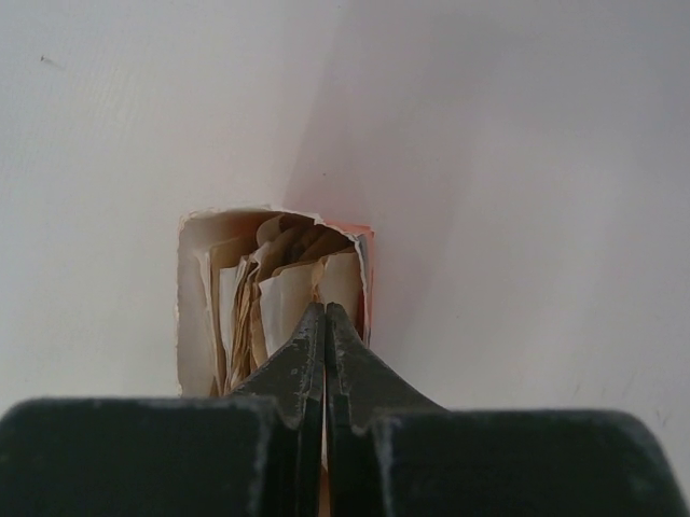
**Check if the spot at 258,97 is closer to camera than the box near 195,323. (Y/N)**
N.

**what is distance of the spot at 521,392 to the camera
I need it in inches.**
10.7 inches.

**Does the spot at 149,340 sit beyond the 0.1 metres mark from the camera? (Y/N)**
Y.

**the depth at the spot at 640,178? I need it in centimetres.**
26.7 centimetres.

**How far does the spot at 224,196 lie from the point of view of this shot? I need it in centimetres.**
26.1 centimetres.

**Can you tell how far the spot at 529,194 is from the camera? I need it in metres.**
0.266 metres.

